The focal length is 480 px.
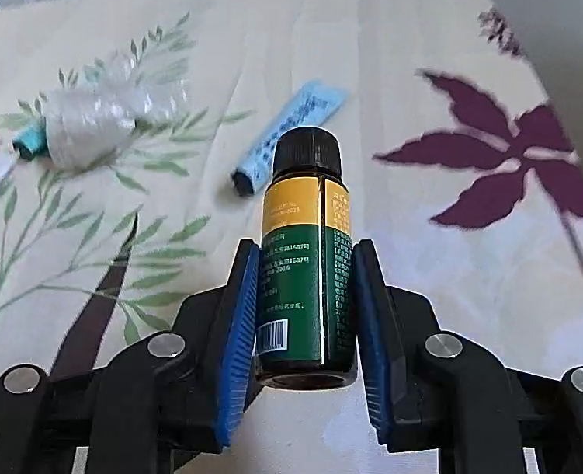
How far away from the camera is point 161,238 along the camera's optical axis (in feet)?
0.676

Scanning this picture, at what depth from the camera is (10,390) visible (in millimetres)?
68

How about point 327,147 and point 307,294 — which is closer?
point 307,294

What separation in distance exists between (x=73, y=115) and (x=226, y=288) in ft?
0.538

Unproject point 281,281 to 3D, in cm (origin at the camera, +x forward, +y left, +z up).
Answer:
(11.1, 0.2, -1.0)

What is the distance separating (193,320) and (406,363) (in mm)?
42

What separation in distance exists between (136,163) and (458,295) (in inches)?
6.60

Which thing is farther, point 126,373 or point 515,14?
point 515,14

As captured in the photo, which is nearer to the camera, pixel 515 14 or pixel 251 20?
pixel 251 20

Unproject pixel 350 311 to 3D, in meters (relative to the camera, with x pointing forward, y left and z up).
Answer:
(0.109, -0.013, -0.017)

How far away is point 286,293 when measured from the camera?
0.355ft

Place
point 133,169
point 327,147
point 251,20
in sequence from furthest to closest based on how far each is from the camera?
1. point 251,20
2. point 133,169
3. point 327,147

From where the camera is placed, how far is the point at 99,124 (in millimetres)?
218

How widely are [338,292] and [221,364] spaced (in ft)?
0.121

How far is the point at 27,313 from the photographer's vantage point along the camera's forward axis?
7.23 inches

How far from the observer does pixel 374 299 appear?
0.096 meters

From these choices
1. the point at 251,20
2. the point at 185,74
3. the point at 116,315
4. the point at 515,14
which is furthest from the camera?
the point at 515,14

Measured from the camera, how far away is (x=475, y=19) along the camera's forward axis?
1.002 feet

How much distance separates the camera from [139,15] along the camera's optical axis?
355 mm

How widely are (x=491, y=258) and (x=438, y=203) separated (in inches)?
1.40

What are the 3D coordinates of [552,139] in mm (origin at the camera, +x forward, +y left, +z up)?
(220, -136, 45)

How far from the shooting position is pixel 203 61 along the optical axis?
0.295 metres

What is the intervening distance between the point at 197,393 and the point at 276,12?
0.321 m
